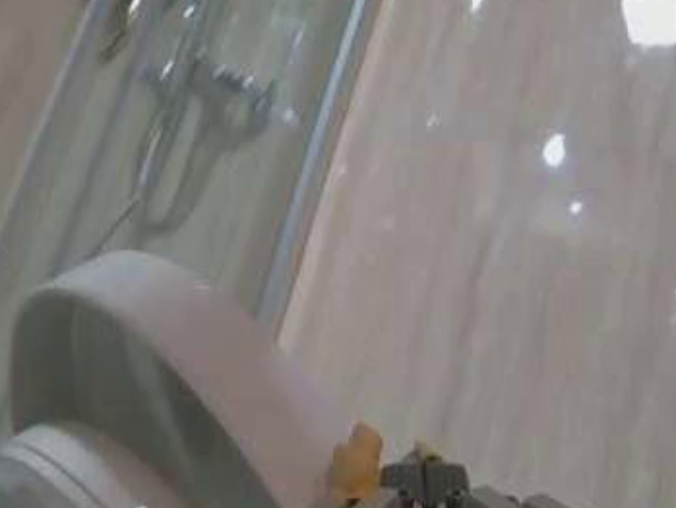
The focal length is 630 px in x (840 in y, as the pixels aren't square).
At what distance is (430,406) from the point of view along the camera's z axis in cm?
64.8

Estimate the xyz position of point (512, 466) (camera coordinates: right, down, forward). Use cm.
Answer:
(16.7, 15.2, 58.4)

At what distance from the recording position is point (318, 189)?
0.81 m

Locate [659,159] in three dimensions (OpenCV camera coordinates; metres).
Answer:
(0.319, -0.070, 0.600)

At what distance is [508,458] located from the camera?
0.59 m

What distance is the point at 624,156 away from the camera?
24.34 inches

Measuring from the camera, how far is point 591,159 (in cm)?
63.5

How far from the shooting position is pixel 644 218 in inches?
23.26

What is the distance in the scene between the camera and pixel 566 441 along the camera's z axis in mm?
566

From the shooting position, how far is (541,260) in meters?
0.63

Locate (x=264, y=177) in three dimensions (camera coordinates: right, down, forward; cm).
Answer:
(-9.5, -7.4, 84.8)

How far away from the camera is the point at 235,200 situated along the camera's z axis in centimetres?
84.7
